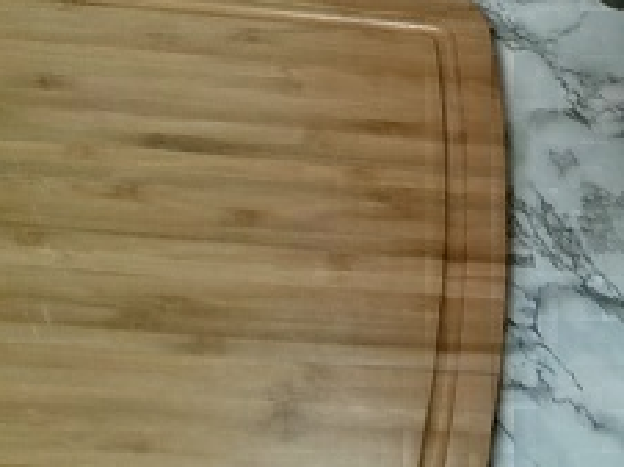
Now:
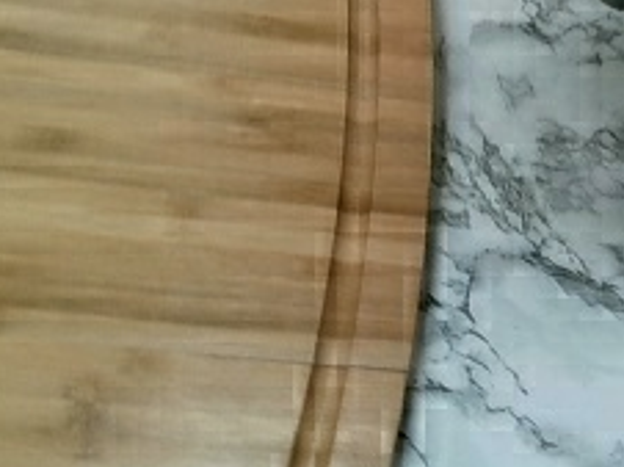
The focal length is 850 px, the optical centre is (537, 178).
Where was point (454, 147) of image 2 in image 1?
[520, 207]
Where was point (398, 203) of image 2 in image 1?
[485, 254]
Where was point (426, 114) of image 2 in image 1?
[501, 187]
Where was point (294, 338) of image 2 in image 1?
[419, 353]
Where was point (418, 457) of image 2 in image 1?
[507, 435]
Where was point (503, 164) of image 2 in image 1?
[557, 218]
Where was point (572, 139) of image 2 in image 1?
[607, 197]
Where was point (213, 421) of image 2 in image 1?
[369, 411]
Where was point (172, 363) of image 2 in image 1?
[338, 372]
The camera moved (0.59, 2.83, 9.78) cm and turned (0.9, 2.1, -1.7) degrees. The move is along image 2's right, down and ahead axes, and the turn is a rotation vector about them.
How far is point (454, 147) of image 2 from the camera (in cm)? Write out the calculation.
Same point in image 1: (520, 207)
Lens distortion: small
Without the rotation = (520, 207) rotated by (-0.9, -2.1, 1.7) degrees = (488, 219)
Shift in y = 219 - 147 = 72 px
Pixels from centre = 219 - 178 = 41 px
Depth = (focal length × move down - pixels from centre × move ahead) / shift = (850 × 2.83 - 41 × 9.78) / 72 = (2405.5 - 400.98) / 72 = 2004.52 / 72 = 27.8 cm
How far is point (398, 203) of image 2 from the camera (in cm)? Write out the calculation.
Same point in image 1: (485, 254)
Lens distortion: small
Without the rotation = (485, 254) rotated by (-0.9, -2.1, 1.7) degrees = (451, 266)
Shift in y = 266 - 203 = 63 px
Pixels from centre = 266 - 178 = 88 px
Depth = (focal length × move down - pixels from centre × move ahead) / shift = (850 × 2.83 - 88 × 9.78) / 63 = (2405.5 - 860.64) / 63 = 1544.86 / 63 = 24.5 cm
